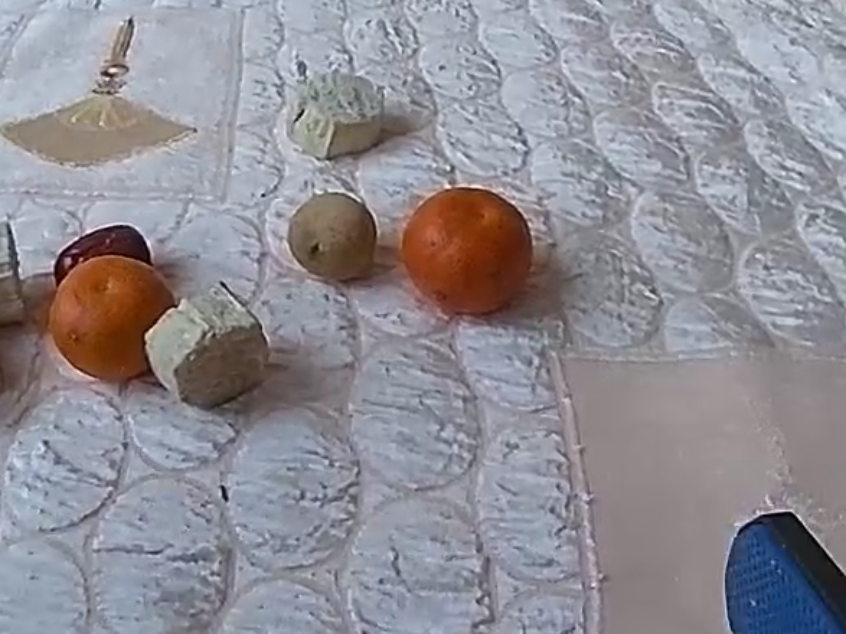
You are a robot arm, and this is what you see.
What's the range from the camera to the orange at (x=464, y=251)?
About 22.5 cm from the camera.
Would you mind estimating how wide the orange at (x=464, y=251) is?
I'd put it at 3.4 cm.
